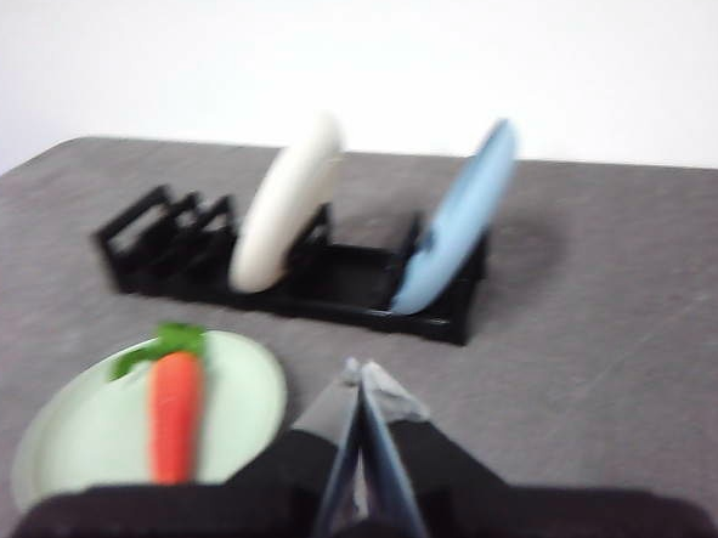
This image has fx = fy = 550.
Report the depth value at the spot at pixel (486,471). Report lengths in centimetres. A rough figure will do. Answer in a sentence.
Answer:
The camera sees the spot at pixel (486,471) at a depth of 8 cm.
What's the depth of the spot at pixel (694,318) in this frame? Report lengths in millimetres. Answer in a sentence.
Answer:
The spot at pixel (694,318) has a depth from the camera of 495 mm.
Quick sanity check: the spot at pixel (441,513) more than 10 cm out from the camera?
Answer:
no
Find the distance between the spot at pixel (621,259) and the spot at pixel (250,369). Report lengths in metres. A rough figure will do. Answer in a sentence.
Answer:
The real-world distance between the spot at pixel (621,259) and the spot at pixel (250,369) is approximately 0.40 m.
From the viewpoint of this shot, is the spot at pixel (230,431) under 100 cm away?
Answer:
yes
